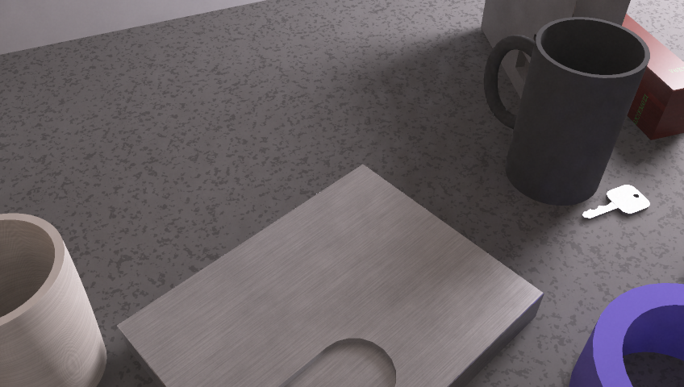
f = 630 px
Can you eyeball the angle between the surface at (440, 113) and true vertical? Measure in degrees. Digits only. 90
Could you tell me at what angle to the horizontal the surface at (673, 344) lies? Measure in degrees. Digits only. 90
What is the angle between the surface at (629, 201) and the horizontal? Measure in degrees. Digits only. 0
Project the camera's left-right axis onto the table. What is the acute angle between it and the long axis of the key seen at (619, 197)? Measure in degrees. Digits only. 24
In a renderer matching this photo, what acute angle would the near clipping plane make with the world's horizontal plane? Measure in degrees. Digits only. 44
